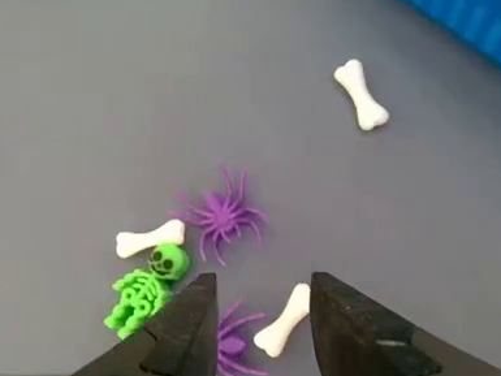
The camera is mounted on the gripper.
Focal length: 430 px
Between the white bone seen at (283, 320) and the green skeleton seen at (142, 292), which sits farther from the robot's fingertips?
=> green skeleton
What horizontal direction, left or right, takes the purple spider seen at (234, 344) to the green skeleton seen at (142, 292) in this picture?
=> left
